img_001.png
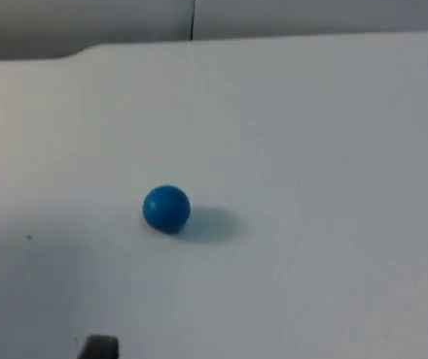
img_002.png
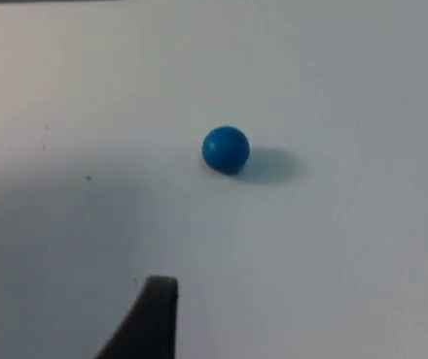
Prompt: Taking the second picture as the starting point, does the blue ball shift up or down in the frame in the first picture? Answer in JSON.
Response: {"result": "down"}

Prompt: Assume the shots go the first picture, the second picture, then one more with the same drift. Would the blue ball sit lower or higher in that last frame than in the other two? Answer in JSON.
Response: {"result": "higher"}

